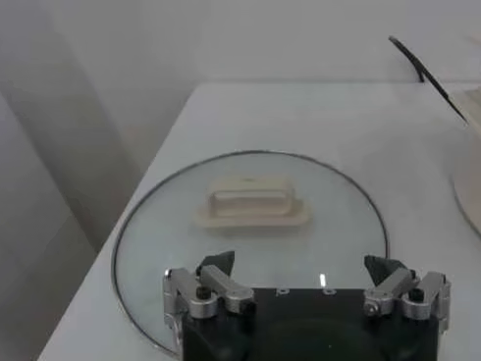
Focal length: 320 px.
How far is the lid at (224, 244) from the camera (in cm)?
33.9
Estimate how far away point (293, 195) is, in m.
0.317
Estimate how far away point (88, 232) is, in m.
0.913
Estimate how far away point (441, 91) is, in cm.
48.4
